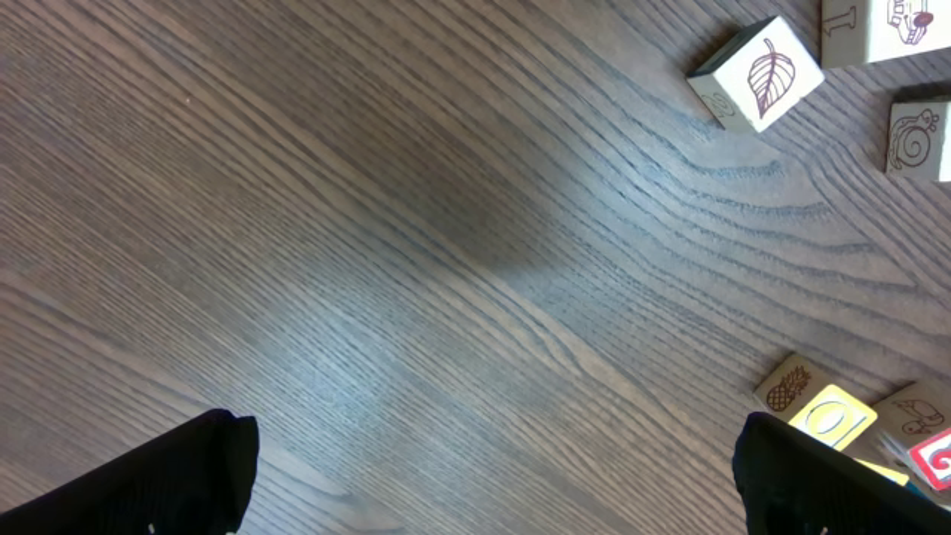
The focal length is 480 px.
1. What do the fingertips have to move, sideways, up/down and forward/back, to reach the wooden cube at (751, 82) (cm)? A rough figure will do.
right 10 centimeters, up 6 centimeters and forward 12 centimeters
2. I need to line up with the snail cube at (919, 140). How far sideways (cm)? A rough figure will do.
right 18 centimeters
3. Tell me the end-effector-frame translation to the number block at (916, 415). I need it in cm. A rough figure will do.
right 21 centimeters, down 9 centimeters and forward 10 centimeters
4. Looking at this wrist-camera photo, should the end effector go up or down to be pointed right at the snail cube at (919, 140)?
up
